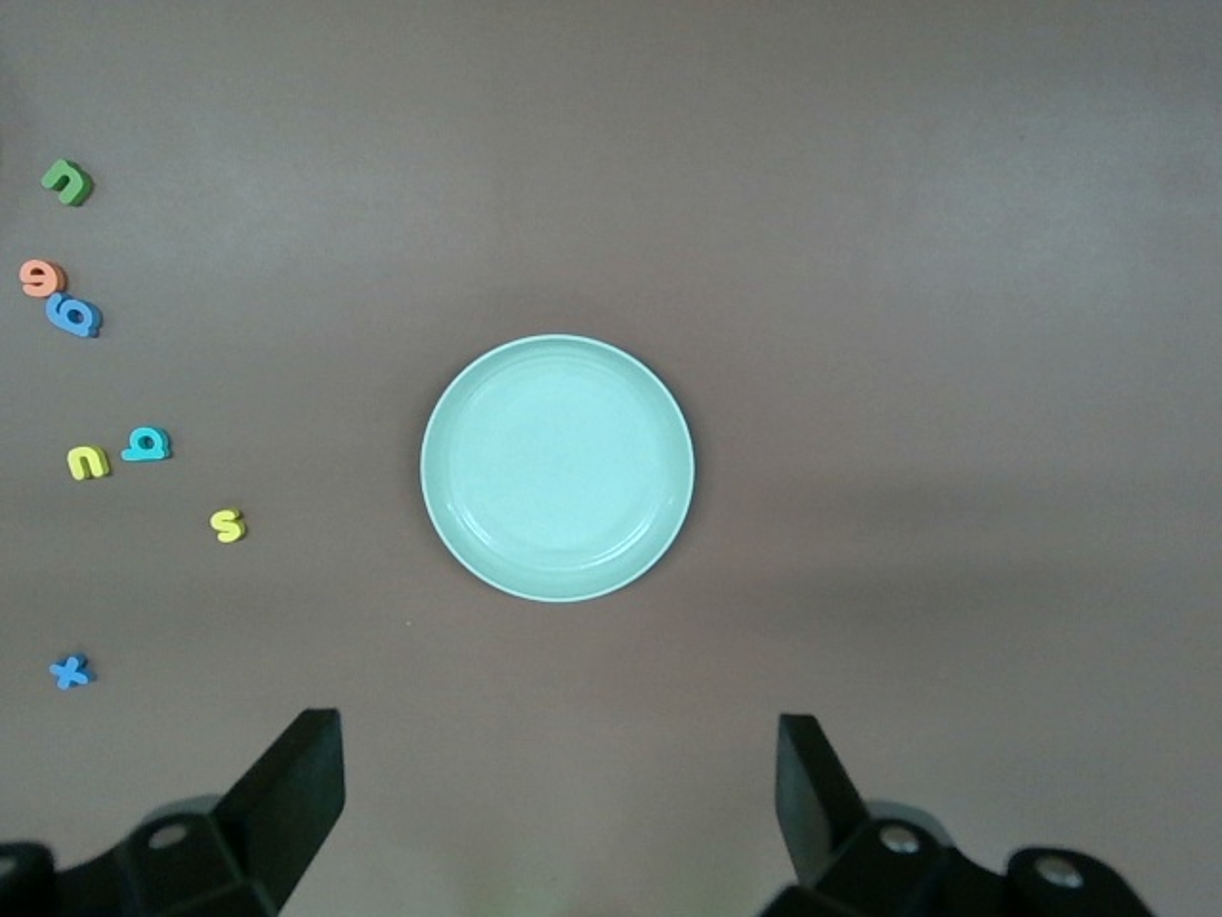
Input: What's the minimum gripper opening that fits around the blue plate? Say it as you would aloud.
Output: Twenty centimetres.
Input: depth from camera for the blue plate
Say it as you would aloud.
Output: Fifty-six centimetres.
